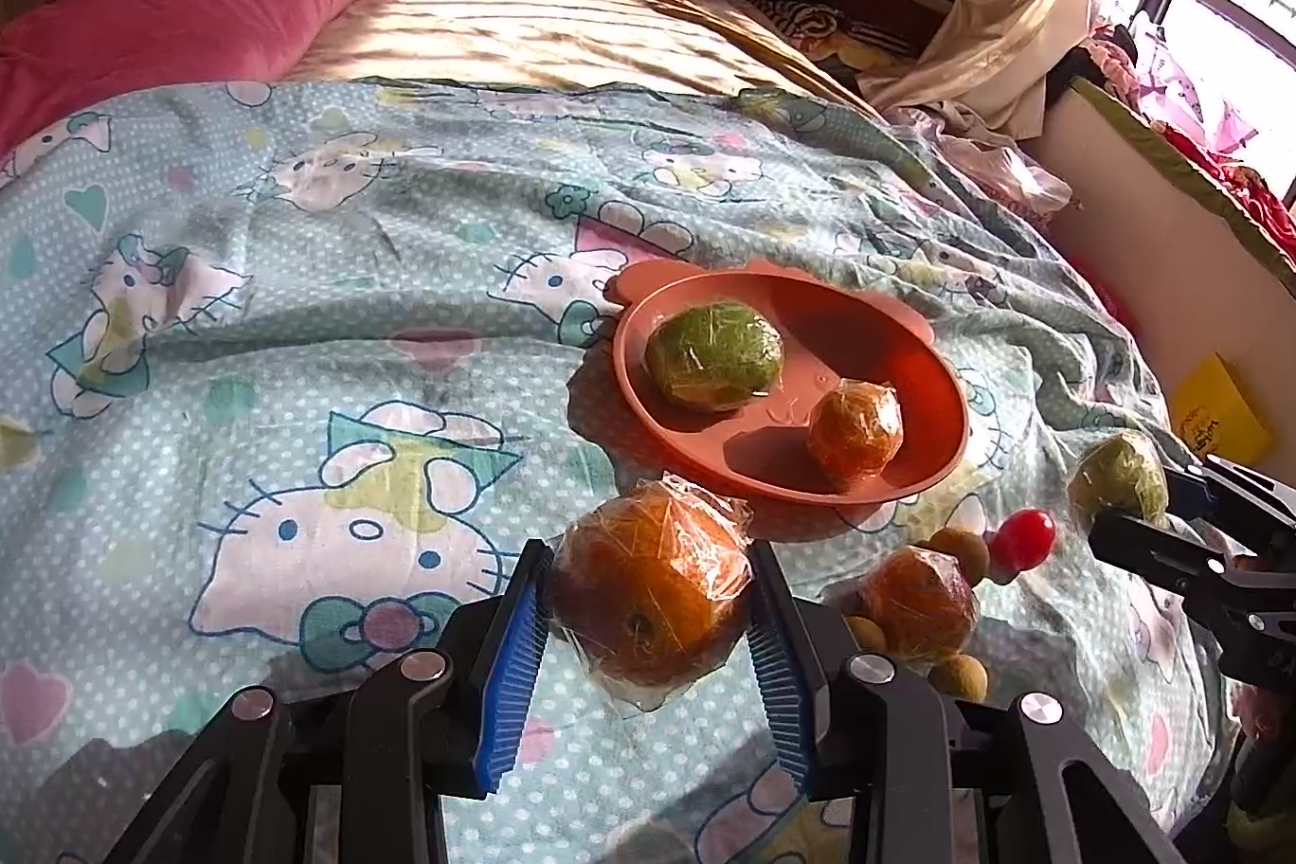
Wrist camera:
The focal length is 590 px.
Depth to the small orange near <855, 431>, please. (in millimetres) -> 207 millimetres
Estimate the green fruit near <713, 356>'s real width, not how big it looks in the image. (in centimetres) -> 5.2 centimetres
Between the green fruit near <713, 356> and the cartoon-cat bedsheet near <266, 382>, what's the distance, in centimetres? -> 17.3 centimetres
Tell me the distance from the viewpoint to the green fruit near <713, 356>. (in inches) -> 8.7 inches
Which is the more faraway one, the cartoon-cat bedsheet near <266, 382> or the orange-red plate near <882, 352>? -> the orange-red plate
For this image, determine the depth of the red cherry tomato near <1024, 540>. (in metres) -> 0.215 metres
